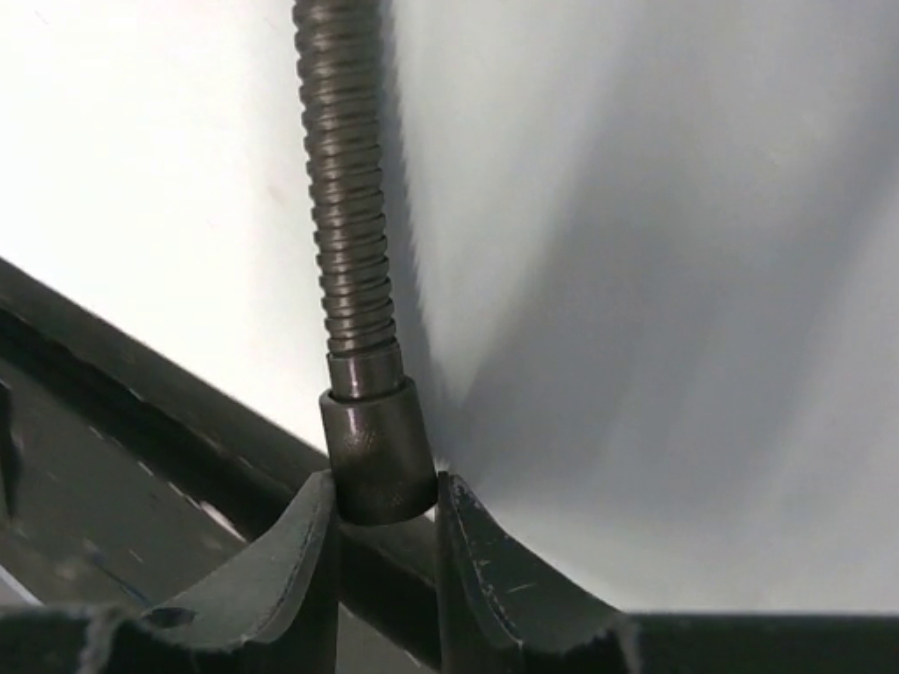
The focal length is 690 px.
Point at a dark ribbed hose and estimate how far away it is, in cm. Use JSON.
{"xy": [337, 20], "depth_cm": 11.5}
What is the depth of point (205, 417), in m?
0.21
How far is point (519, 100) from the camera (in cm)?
11.2
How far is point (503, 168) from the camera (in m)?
0.12
